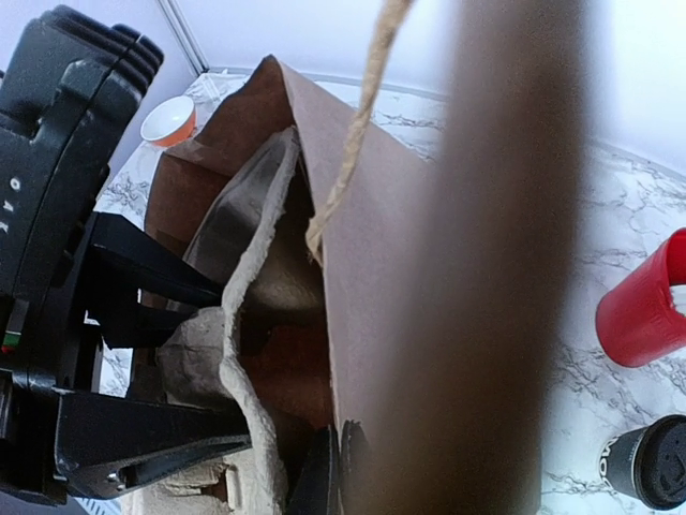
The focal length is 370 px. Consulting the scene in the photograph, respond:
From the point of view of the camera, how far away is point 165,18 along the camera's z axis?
667 mm

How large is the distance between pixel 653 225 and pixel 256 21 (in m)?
0.782

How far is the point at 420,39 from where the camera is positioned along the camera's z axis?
0.522 meters

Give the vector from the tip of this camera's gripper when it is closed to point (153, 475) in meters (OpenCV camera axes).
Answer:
(-0.065, 0.026, 0.011)

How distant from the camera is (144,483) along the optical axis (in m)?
0.102

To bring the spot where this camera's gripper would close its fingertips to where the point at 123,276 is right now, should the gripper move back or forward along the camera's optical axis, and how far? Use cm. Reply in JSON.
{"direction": "forward", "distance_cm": 2.6}

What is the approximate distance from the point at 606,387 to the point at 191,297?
44.2 cm

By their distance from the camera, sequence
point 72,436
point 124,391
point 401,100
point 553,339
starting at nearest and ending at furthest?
point 72,436 < point 553,339 < point 124,391 < point 401,100

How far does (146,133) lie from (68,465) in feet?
2.257

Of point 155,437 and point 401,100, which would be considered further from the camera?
point 401,100

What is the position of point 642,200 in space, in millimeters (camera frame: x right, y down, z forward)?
(470, -83, 424)

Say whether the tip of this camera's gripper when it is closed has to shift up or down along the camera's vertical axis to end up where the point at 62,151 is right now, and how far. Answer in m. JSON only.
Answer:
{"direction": "up", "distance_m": 0.066}

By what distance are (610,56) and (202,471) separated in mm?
634

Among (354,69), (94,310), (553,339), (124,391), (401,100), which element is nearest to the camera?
(94,310)

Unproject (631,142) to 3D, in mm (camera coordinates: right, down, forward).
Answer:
(500, -189, 462)

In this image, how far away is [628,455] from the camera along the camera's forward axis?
0.751 ft

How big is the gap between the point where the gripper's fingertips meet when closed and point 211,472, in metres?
0.076

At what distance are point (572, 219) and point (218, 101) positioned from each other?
26.66 inches

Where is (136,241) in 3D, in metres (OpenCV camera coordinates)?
(-0.071, -0.005, 0.121)

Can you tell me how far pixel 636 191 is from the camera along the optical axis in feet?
1.417

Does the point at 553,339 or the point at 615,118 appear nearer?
the point at 553,339

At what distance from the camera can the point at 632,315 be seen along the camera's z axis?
0.289 metres

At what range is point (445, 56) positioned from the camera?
1.739 feet

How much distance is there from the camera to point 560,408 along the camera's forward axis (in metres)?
0.335

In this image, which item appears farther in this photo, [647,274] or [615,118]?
[615,118]

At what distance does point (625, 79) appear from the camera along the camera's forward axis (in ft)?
1.268

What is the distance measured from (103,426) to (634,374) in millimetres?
499
